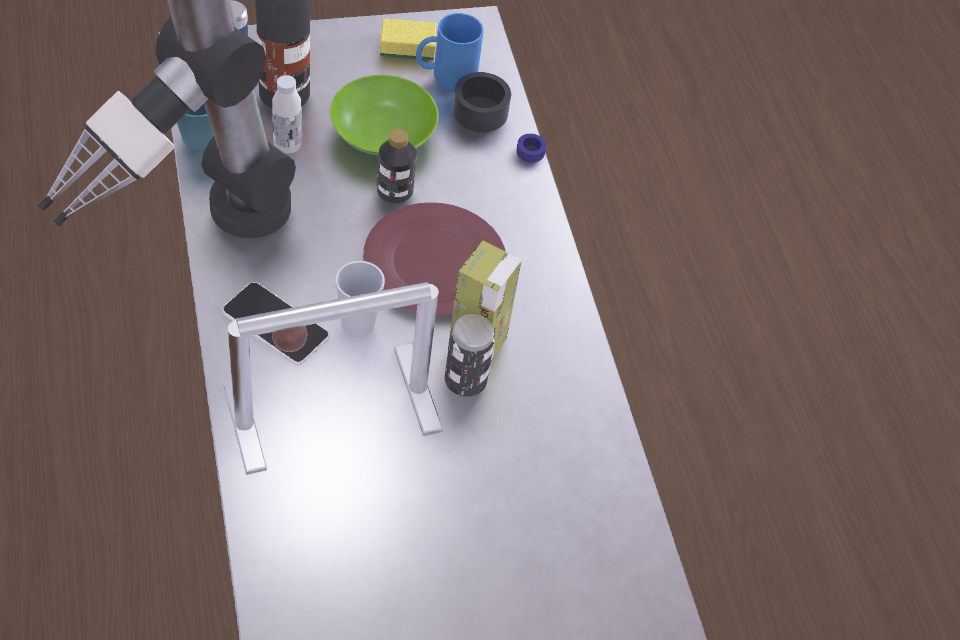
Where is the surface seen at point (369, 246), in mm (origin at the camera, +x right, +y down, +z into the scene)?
(-176, -117, 2297)

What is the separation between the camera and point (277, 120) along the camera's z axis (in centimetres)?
236.0

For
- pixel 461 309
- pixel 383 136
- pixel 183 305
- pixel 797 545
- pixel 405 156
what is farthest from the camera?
pixel 183 305

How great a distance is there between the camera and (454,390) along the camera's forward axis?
2150 millimetres

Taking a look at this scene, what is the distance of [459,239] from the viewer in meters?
2.336

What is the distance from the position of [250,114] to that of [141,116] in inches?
9.08

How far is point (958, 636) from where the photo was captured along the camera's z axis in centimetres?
299.7

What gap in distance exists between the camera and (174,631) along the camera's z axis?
2839 millimetres

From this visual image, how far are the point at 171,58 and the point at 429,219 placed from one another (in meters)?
0.582

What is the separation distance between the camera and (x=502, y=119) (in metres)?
2.487

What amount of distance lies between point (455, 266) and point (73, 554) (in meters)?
1.142

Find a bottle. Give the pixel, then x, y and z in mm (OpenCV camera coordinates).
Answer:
[396, 168], at (-134, -243, 2307)

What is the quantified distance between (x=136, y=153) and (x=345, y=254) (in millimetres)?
481

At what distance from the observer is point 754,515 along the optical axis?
3123 millimetres

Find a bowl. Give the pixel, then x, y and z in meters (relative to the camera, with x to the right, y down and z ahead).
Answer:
(382,111), at (-0.169, -0.361, 2.490)

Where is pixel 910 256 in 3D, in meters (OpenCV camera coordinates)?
(1.080, -0.159, 3.612)

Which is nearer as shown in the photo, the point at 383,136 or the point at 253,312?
the point at 253,312

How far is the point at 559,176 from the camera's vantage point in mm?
3659

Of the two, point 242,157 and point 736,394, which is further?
point 736,394
